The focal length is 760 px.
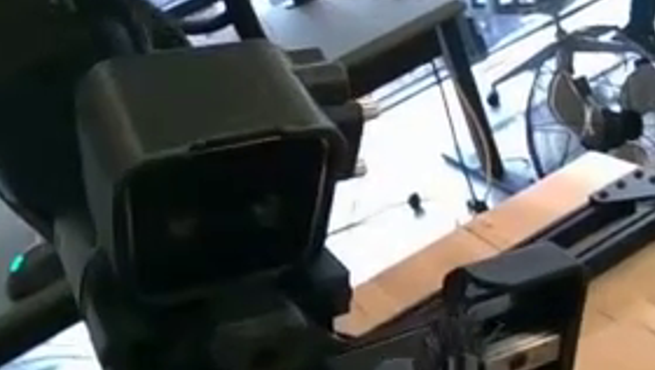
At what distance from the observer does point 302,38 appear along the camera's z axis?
3.735 feet

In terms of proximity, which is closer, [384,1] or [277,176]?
[277,176]

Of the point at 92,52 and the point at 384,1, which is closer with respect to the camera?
the point at 92,52

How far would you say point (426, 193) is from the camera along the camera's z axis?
283.2 centimetres

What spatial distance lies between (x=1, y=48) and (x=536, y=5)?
312.6cm

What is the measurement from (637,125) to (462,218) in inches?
29.61

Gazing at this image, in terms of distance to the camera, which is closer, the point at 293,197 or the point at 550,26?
the point at 293,197

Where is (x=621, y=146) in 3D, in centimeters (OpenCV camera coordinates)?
(76.5, -9.9, 195.7)

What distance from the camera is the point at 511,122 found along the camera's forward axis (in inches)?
113.31

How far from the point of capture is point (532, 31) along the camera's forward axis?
10.469ft

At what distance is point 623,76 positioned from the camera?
85.28 inches

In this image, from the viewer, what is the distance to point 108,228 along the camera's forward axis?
164 mm

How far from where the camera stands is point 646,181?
65.5 cm

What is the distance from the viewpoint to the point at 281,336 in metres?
0.173

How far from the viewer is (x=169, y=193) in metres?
0.157

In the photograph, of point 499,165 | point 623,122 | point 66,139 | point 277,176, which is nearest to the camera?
point 277,176

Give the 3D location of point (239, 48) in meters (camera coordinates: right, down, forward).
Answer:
(-0.019, -0.030, 0.174)

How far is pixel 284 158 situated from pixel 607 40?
2521 mm

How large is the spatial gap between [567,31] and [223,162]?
3.050 m

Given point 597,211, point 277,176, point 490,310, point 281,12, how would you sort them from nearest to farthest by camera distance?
point 277,176, point 490,310, point 597,211, point 281,12

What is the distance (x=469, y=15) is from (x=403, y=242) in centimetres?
113.5

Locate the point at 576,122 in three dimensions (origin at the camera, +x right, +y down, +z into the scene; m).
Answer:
(0.649, -0.159, 1.970)

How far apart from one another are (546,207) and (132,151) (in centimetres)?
60.5
